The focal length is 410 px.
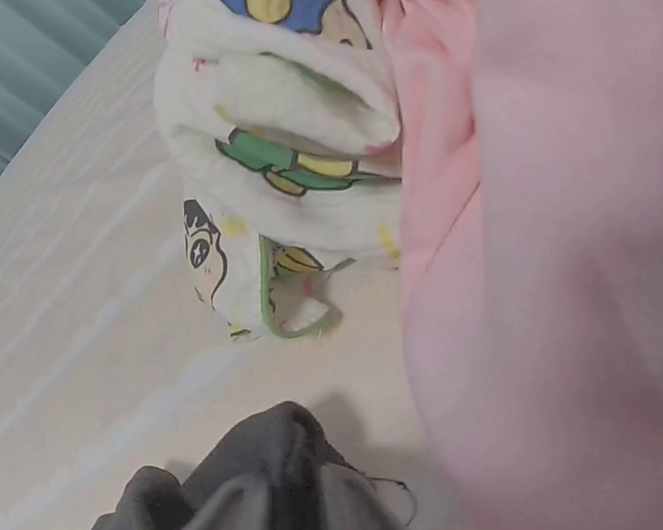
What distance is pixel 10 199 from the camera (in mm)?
572

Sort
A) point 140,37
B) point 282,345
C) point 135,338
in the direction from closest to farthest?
point 282,345 → point 135,338 → point 140,37

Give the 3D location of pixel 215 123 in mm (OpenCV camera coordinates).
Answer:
(-30, -38, 104)

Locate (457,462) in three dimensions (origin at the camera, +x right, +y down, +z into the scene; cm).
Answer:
(2.3, 3.5, 6.8)

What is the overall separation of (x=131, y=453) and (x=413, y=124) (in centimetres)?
16.1

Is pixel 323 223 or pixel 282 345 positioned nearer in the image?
pixel 323 223

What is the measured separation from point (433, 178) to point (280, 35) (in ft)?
0.15

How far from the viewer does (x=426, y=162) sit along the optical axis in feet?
0.28

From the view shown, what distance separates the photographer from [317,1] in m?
0.10

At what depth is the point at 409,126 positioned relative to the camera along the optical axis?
0.09 meters

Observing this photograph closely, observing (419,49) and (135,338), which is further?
(135,338)

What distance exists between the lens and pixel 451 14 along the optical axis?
0.08 meters

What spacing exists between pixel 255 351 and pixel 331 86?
92mm

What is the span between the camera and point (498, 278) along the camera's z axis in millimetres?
65

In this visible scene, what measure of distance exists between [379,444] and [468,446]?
0.141ft

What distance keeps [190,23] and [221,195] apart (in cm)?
4.7

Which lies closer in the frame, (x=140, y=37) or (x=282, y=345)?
(x=282, y=345)

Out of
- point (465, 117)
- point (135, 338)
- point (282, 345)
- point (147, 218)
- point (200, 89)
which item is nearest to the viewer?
point (465, 117)

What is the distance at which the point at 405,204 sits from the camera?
0.300 feet

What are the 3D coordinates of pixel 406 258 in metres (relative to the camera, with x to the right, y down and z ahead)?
(0.017, -0.002, 0.093)

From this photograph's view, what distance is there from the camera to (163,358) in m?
0.17

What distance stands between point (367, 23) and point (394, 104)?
0.125 ft

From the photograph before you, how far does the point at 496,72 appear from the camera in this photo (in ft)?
0.23
